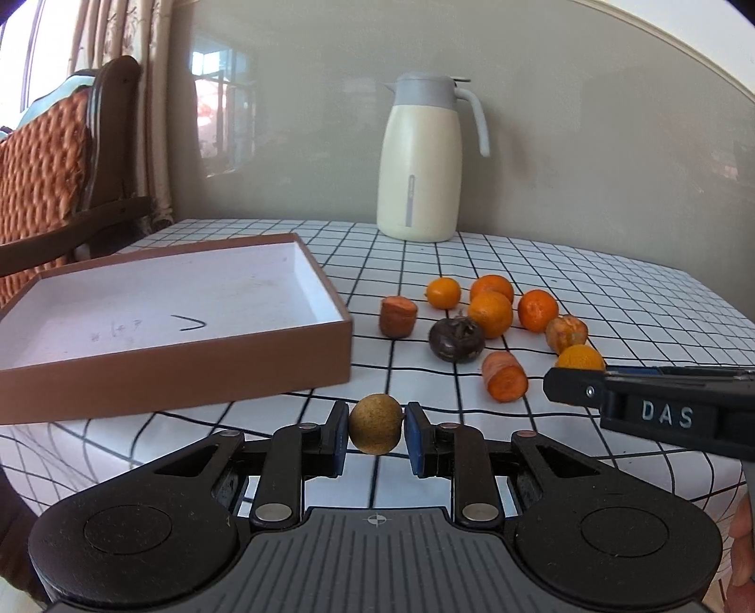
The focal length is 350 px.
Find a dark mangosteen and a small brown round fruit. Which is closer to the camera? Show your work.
Dark mangosteen: pixel (455, 339), depth ≈ 24.6 cm
Small brown round fruit: pixel (375, 430), depth ≈ 12.6 cm
Comparison: 12.6 < 24.6
Closer to the camera: small brown round fruit
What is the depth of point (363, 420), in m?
0.128
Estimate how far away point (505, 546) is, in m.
0.051
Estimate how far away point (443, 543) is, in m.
0.052
